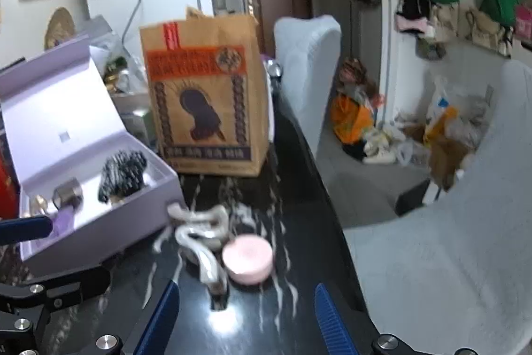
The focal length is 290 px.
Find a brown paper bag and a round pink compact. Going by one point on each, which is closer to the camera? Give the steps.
Brown paper bag: pixel (204, 70), depth: about 34.3 cm
Round pink compact: pixel (249, 255), depth: about 28.4 cm
Comparison: 28.4 < 34.3
Answer: round pink compact
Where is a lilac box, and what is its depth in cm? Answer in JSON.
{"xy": [64, 125], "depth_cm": 44.1}
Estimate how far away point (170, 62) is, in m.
0.34
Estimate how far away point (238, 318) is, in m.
0.25
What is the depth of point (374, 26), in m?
1.70
